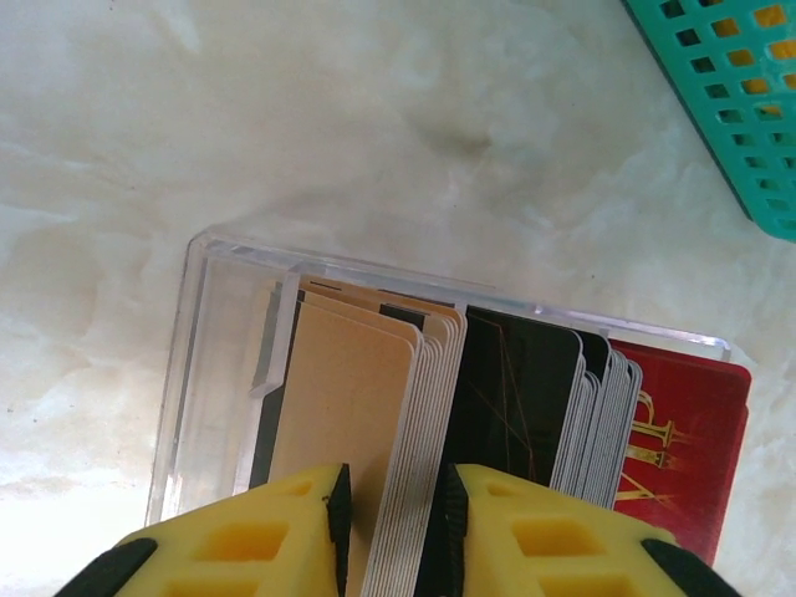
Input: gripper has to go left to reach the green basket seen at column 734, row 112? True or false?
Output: false
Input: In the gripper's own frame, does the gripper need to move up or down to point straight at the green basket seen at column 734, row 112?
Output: up
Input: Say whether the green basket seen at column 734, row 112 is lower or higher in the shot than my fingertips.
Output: higher
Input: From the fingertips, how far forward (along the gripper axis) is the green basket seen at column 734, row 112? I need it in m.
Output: approximately 0.109m
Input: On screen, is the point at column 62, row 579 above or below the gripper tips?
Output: below
